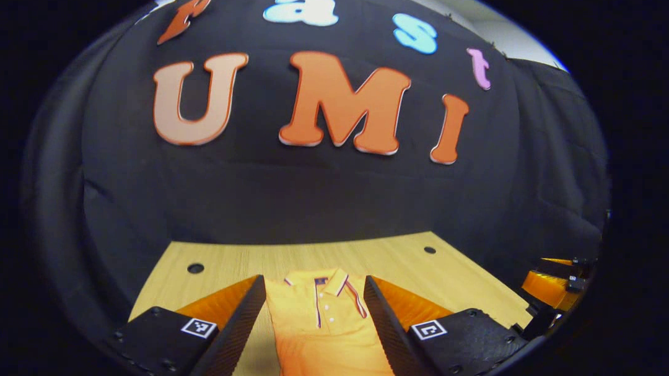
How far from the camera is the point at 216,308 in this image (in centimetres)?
8.0

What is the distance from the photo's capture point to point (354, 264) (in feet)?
1.855

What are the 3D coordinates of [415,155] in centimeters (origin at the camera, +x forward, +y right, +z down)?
(63.3, 27.8, -12.7)

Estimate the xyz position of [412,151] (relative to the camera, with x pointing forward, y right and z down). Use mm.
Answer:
(625, 264, -141)

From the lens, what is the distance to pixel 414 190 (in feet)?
2.207

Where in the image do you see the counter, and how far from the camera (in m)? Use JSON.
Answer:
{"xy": [414, 262], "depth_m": 0.589}

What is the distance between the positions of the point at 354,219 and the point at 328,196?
0.133m

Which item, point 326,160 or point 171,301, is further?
point 326,160

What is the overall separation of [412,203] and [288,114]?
53.3cm

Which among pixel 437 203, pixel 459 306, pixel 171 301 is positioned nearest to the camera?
pixel 171 301

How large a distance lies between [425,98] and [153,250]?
1160mm

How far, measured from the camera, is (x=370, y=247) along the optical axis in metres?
0.668

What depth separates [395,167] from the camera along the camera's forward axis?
2.061ft

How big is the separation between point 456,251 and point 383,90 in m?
0.727

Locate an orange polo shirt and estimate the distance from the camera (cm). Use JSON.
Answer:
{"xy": [327, 342], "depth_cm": 27.4}

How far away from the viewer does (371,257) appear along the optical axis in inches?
23.98

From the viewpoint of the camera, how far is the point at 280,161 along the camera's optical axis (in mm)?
548

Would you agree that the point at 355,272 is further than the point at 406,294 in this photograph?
Yes

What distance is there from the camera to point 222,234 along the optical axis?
553mm
